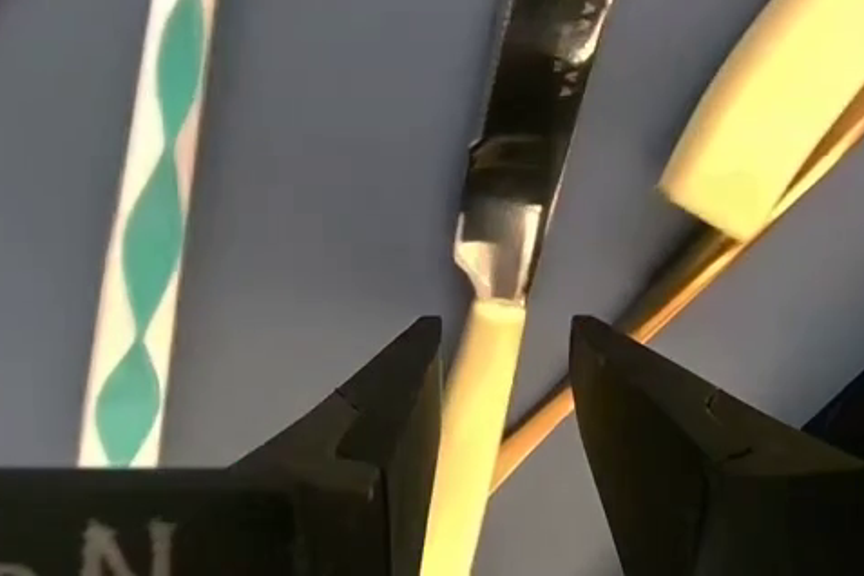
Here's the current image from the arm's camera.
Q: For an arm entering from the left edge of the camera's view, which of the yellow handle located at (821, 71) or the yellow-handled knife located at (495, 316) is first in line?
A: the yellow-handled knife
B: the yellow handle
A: A
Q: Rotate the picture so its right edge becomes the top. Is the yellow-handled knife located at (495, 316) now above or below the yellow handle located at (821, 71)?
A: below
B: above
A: A
